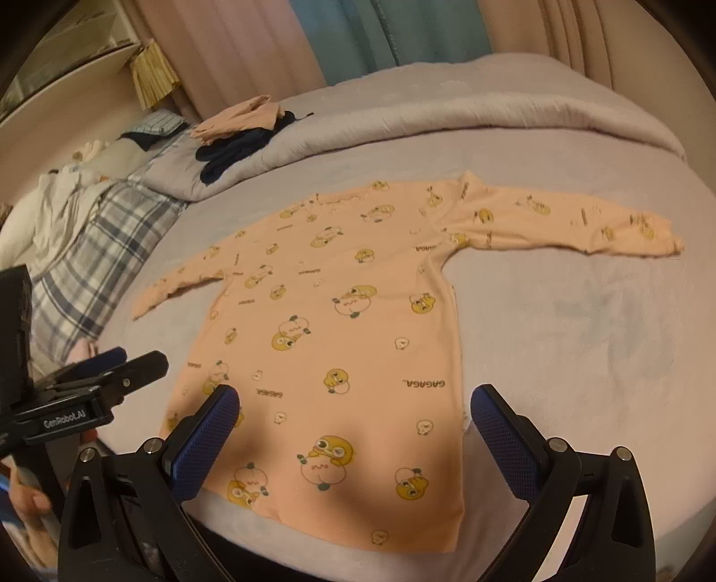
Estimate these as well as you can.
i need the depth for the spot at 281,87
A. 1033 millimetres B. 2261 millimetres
A
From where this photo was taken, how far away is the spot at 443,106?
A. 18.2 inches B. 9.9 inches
A
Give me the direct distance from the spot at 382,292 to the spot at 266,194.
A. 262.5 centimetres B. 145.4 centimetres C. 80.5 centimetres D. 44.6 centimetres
D
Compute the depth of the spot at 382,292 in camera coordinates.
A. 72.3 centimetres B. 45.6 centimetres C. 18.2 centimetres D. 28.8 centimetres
D
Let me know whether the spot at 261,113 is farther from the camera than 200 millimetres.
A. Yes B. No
A
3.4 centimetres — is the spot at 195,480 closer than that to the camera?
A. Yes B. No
B
